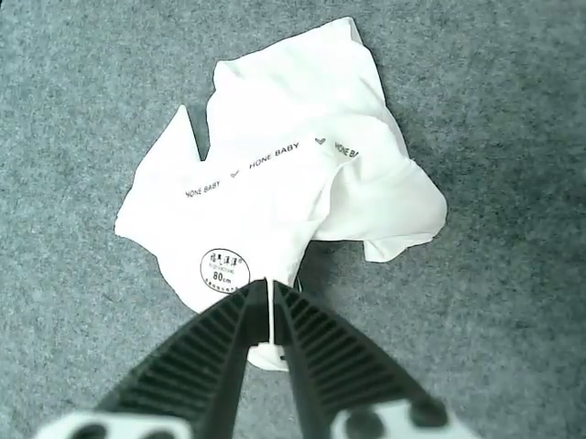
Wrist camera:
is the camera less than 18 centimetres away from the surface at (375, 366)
Yes.

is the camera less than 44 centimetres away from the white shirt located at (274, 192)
Yes.

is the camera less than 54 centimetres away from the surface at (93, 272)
Yes.

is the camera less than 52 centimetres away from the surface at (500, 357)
Yes.

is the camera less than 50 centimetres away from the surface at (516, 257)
Yes.

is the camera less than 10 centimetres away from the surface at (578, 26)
No.

